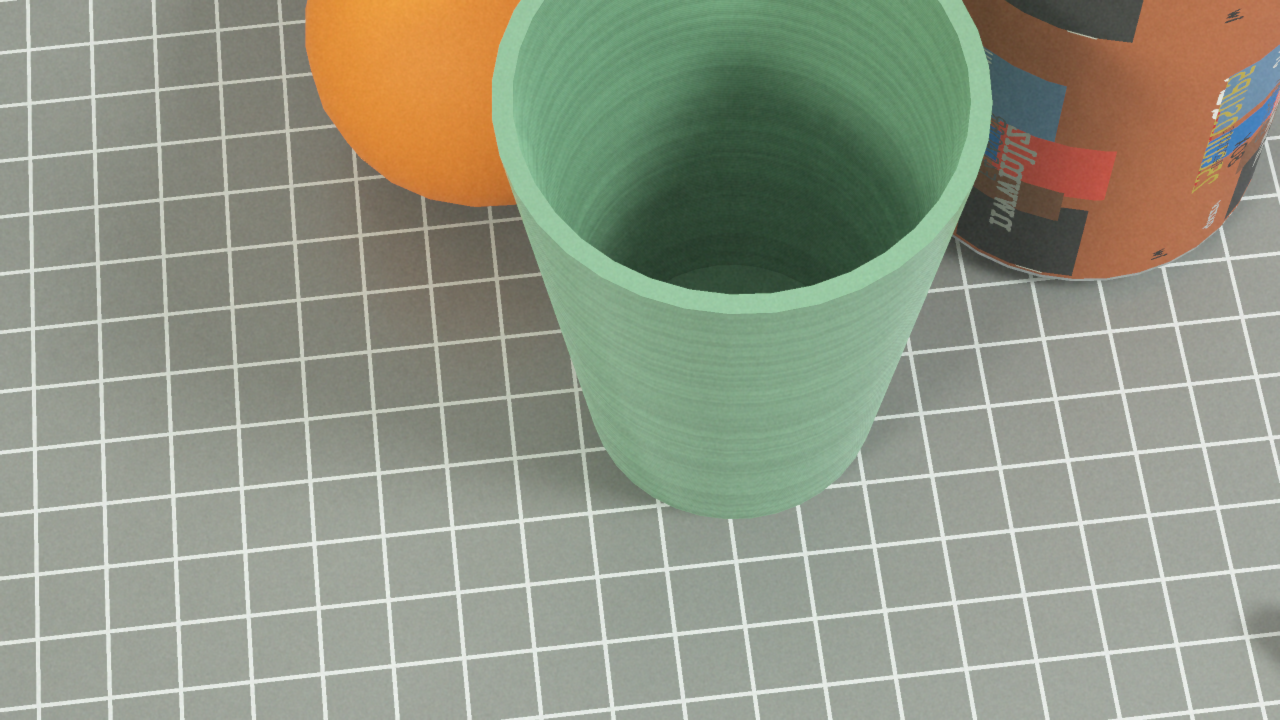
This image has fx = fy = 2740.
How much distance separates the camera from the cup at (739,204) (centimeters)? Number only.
46.3
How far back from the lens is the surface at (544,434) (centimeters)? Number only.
46.8
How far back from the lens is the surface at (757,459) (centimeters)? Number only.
43.1
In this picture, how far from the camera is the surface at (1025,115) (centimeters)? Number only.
43.4
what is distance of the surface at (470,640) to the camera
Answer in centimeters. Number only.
45.2
